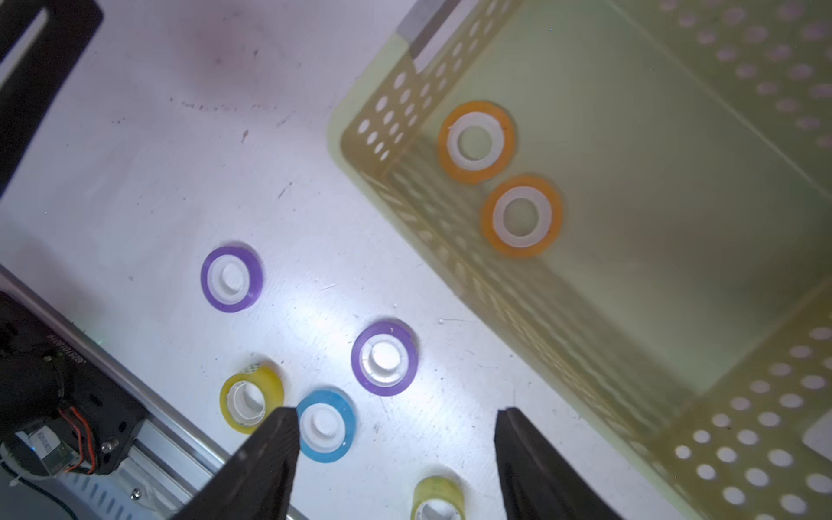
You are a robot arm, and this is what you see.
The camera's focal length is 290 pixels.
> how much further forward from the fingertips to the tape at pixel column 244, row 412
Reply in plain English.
Along where the gripper points, the separation between its tips and the tape at pixel column 244, row 412 is 10.5 centimetres.
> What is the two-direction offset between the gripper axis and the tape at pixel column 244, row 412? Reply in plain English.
The in-plane displacement from the gripper axis to the tape at pixel column 244, row 412 amounts to 13.8 centimetres to the left and 13.3 centimetres down.
